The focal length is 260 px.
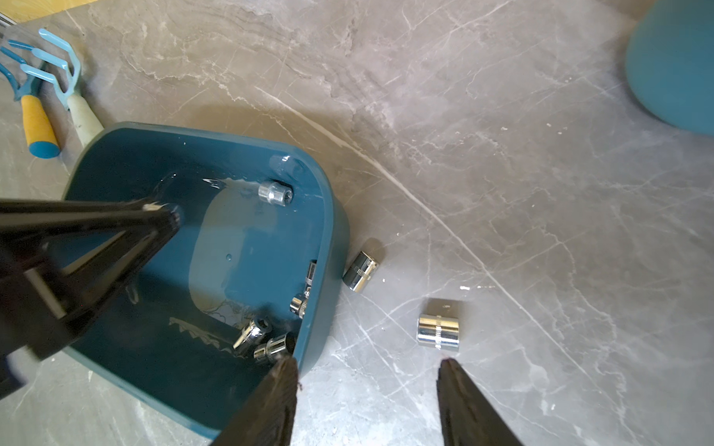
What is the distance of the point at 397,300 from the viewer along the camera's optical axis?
0.197 meters

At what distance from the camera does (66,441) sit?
10.33 inches

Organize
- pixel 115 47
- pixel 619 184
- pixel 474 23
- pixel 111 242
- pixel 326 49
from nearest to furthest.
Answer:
pixel 111 242 < pixel 619 184 < pixel 474 23 < pixel 326 49 < pixel 115 47

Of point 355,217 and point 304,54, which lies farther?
point 304,54

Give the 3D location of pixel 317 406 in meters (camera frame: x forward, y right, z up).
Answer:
(0.199, -0.029, -0.129)

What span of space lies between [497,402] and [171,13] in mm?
511

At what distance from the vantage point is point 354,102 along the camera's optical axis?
0.778 ft

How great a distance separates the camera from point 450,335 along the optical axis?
0.167 m

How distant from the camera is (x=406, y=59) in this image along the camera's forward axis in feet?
0.757

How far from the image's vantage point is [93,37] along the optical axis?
373 mm

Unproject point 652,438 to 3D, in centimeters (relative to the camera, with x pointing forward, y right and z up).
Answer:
(14.5, 16.6, -11.3)

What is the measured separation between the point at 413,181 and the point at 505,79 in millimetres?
101

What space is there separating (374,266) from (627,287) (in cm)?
15.8

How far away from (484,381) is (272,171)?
0.683 feet

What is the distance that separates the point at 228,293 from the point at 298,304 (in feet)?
0.256

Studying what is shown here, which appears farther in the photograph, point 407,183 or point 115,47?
point 115,47

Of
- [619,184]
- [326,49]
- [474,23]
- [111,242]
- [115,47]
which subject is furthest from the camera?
[115,47]

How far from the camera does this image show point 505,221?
186 mm

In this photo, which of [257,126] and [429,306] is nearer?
[429,306]

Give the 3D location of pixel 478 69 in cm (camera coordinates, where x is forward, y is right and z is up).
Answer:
(21.1, 9.8, 11.5)

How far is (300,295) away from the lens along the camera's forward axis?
0.204 meters

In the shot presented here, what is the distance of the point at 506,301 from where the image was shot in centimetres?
17.7

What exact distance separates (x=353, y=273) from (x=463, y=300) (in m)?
0.080
